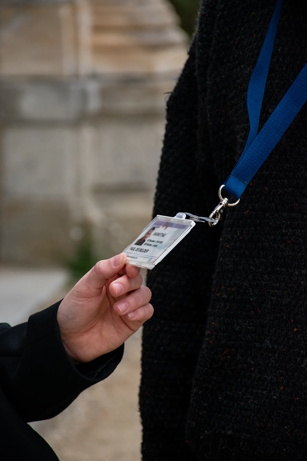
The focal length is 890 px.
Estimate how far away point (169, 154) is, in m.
0.946
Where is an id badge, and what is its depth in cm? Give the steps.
Location: (157, 241)
Edge pixels: (125, 263), (191, 220)
Apparent span = √((191 − 125)² + (263 − 220)²) = 79 px
Physical span ≈ 7.1 cm
Distance = focal length × physical span ÷ apparent span = 890 × 7.1 ÷ 79 = 80.0 cm
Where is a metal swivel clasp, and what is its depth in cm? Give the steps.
Location: (220, 208)
Edge pixels: (210, 227), (224, 184)
Apparent span = √((224 − 210)² + (227 − 184)²) = 45 px
Physical span ≈ 4.1 cm
Distance = focal length × physical span ÷ apparent span = 890 × 4.1 ÷ 45 = 81.1 cm
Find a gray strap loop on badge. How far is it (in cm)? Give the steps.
Location: (196, 218)
Edge pixels: (176, 214), (217, 222)
Apparent span = √((217 − 176)² + (222 − 214)²) = 42 px
Physical span ≈ 3.9 cm
Distance = focal length × physical span ÷ apparent span = 890 × 3.9 ÷ 42 = 82.6 cm
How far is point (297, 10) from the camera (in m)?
0.823
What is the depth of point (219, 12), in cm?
86.6
